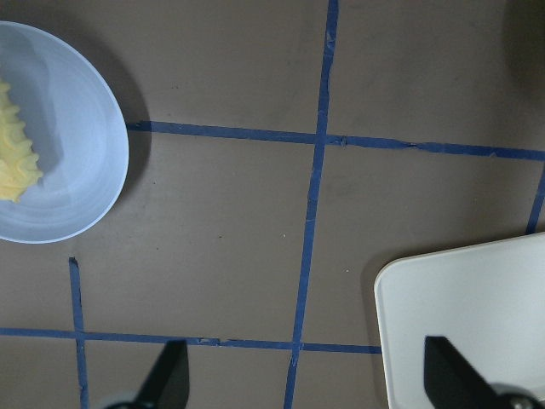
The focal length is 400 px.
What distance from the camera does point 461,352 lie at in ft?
1.507

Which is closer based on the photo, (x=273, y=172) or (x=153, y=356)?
(x=273, y=172)

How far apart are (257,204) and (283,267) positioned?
7.7cm

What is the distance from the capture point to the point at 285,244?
417 mm

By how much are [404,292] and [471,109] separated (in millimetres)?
201

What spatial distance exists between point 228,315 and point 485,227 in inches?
11.50

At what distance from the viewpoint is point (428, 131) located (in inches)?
15.22

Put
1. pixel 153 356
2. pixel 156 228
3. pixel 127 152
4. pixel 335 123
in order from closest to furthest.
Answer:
pixel 127 152, pixel 335 123, pixel 156 228, pixel 153 356

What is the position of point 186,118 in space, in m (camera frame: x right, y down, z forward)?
(-0.084, -0.082, 0.377)

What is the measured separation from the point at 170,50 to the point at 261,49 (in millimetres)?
83

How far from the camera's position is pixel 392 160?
394mm

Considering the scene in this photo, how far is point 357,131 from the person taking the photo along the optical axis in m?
0.385

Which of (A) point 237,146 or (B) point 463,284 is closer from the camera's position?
(A) point 237,146

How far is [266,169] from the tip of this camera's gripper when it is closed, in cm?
25.1

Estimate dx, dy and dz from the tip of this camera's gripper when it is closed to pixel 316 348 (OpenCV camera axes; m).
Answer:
(0.037, 0.107, 0.295)

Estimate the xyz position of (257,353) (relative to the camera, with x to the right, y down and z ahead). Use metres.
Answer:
(-0.019, 0.171, 0.455)

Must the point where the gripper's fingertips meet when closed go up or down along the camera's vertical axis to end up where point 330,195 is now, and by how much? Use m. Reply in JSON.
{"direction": "up", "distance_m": 0.067}

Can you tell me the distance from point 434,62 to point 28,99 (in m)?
0.380

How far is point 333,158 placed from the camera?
0.392m

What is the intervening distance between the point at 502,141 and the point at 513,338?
0.233 meters

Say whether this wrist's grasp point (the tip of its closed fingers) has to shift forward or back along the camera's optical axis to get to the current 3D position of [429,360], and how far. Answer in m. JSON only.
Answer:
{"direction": "back", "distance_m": 0.021}

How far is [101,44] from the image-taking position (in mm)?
357

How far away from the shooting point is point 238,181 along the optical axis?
396 mm

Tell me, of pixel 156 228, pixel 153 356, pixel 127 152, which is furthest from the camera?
pixel 153 356

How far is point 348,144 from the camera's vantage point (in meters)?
0.388

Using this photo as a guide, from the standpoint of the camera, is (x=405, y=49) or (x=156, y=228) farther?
(x=156, y=228)

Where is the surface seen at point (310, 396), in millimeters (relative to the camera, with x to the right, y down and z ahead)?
(43, 230, 474)
